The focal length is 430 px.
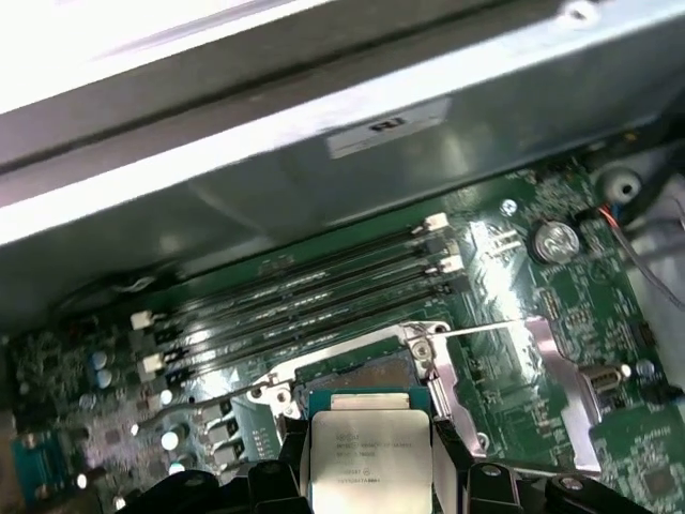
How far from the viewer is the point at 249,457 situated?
203 millimetres

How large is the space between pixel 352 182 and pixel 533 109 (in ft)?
0.197

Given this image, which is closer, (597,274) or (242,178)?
(242,178)

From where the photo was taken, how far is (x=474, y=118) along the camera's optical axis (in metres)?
0.118

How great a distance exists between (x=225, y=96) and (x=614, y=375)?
205mm

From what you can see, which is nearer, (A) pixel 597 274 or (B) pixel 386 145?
(B) pixel 386 145

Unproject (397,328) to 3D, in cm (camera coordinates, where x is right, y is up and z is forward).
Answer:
(2.7, -3.1, 20.4)

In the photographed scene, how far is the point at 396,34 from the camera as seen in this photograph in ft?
0.202

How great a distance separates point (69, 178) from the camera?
6.2cm

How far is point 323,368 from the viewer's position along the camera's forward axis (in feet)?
0.669

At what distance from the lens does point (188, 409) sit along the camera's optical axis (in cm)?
20.5

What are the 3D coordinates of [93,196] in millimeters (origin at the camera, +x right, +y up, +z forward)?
(-36, 10, 62)

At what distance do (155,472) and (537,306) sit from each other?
202mm

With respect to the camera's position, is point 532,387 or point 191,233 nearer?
point 191,233

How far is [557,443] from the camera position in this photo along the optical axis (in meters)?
0.200

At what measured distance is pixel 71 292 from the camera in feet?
0.549

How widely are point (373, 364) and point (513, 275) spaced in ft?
0.265

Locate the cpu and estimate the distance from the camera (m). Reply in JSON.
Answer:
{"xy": [368, 447], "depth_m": 0.151}
